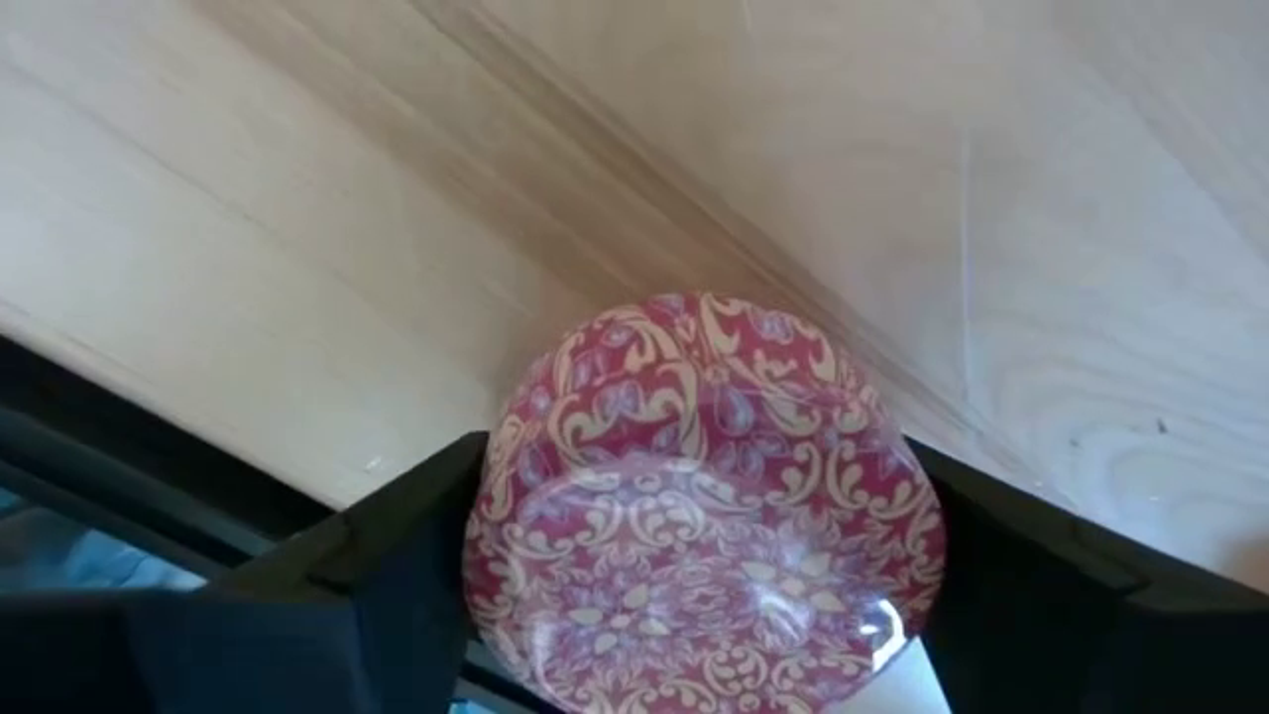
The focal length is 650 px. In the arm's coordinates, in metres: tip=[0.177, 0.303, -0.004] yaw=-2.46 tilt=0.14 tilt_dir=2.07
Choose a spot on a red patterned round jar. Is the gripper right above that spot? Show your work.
Red patterned round jar: pixel (706, 504)
Spot straight below the gripper: (694, 465)
Offset right in the image ≈ 0.000 m
Offset up in the image ≈ 0.014 m, after correcting for the viewing angle (in raw pixels, the point is below the landing spot)
Image right, in the arm's axes = (cos(yaw), sin(yaw)) = (cos(-2.46), sin(-2.46)) = (-0.777, -0.630)
Image up, in the arm's axes = (-sin(yaw), cos(yaw)) = (0.630, -0.777)
Move = offset right * image right + offset up * image up = 0.000 * (-0.777, -0.630) + 0.014 * (0.630, -0.777) = (0.009, -0.011) m
Goal = tip + move = (0.177, 0.303) + (0.009, -0.011) = (0.186, 0.292) m
Length of the move = sqrt(0.009^2 + (-0.011)^2) = 0.014 m
Lined up (within 0.02 m)? 0.014 < 0.02, so yes
